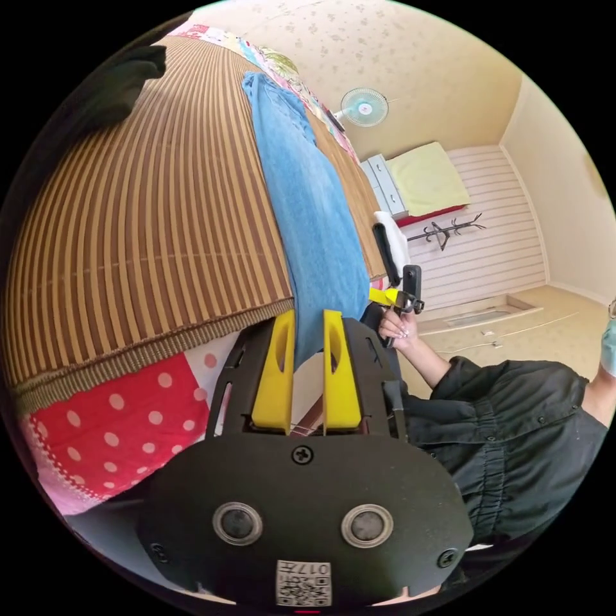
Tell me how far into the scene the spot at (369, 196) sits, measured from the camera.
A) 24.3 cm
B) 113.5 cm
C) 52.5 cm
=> B) 113.5 cm
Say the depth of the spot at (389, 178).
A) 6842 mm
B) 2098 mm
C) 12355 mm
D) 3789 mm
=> B) 2098 mm
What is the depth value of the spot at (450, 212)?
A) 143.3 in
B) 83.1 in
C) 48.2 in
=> B) 83.1 in
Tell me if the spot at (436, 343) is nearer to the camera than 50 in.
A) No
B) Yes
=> A) No
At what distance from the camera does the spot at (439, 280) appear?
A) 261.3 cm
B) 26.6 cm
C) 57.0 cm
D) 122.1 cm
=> A) 261.3 cm
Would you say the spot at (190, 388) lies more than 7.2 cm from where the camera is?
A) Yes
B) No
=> A) Yes
